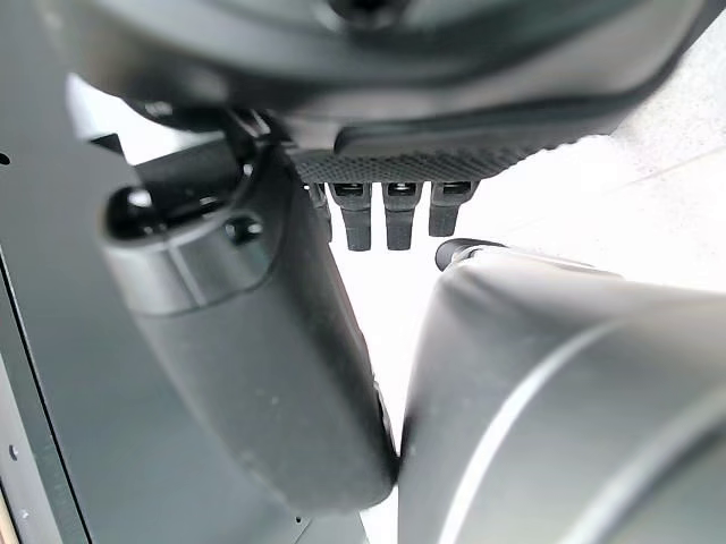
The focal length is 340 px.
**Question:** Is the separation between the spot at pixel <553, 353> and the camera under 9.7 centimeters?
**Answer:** yep

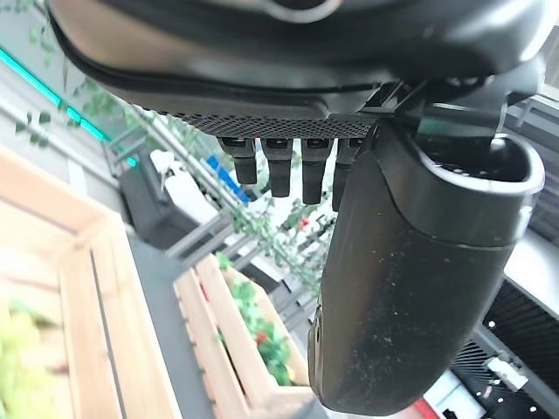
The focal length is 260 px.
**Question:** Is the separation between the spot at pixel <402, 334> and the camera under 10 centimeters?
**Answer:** yep

